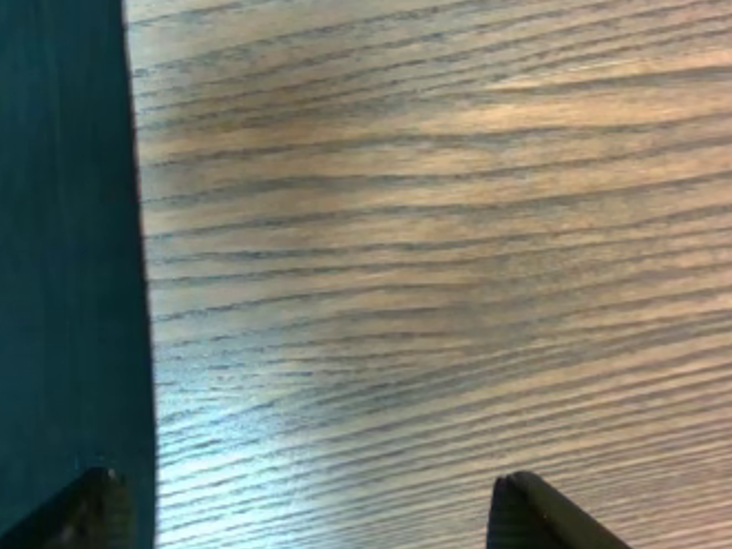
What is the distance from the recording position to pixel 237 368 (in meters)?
0.19

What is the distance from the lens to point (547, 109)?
0.18 metres

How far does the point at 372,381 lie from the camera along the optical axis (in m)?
0.20

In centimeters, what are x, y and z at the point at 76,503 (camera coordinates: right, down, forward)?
(-3.2, 2.6, 7.9)

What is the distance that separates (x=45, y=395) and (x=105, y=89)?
8.0 centimetres

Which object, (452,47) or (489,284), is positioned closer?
(452,47)

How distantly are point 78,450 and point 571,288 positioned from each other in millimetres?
138

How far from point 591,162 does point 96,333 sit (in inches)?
5.18

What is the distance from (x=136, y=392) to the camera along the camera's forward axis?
18.4 cm

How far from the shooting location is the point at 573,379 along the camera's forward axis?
0.20 m

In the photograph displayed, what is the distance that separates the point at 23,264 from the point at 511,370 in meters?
0.13

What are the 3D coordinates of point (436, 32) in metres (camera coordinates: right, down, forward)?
(0.016, -0.056, 0.166)

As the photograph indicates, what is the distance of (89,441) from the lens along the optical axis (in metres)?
0.19

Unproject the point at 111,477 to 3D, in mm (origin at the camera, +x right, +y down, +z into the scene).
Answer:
(-32, 25, 88)

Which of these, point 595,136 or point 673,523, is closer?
point 595,136

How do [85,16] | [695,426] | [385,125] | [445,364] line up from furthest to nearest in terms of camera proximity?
[695,426] → [445,364] → [385,125] → [85,16]

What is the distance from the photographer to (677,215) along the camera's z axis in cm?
19.3

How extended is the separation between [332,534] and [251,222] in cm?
9.7

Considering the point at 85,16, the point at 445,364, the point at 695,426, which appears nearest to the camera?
the point at 85,16

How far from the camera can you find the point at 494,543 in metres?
0.10

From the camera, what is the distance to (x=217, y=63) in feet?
0.52

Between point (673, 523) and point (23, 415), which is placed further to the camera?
point (673, 523)

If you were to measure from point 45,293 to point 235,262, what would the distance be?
0.05 meters
